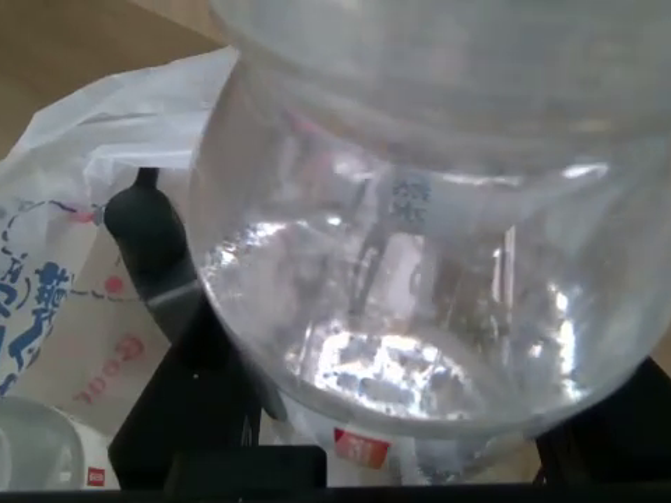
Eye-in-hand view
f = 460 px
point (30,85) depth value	37.1 cm
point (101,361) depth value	31.7 cm
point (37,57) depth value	38.7 cm
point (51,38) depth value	40.0 cm
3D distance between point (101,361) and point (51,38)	29.1 cm
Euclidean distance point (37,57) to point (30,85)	3.4 cm
